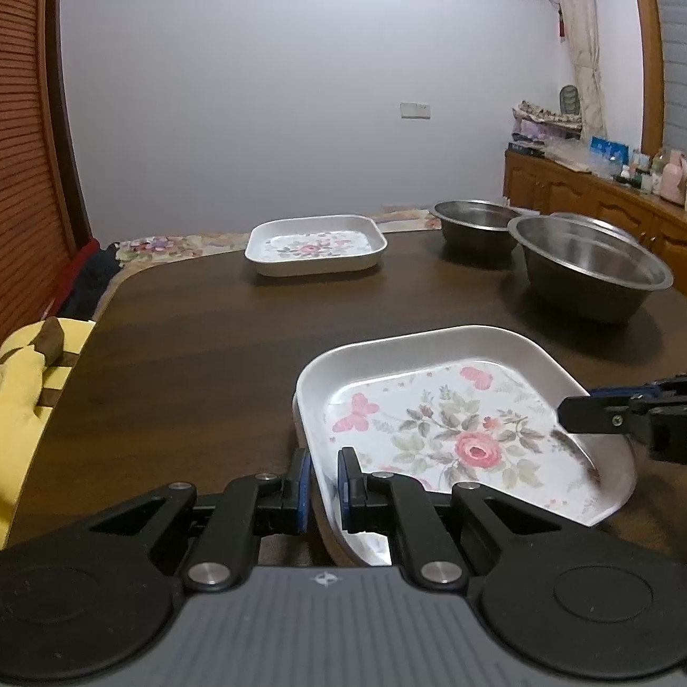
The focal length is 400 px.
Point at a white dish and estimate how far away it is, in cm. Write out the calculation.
Location: (335, 242)
Edges: (245, 251), (385, 239)
Span in the image = √((385 - 245)² + (251 - 239)²) = 141 px
Actual span ≈ 15.6 cm
Depth = focal length × actual span / span in the image = 400 × 15.6 / 141 = 44.3 cm
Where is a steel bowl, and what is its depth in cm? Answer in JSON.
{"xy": [616, 270], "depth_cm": 33.5}
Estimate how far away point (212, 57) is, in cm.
145.2
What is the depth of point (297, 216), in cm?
206.5
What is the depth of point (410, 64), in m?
1.611
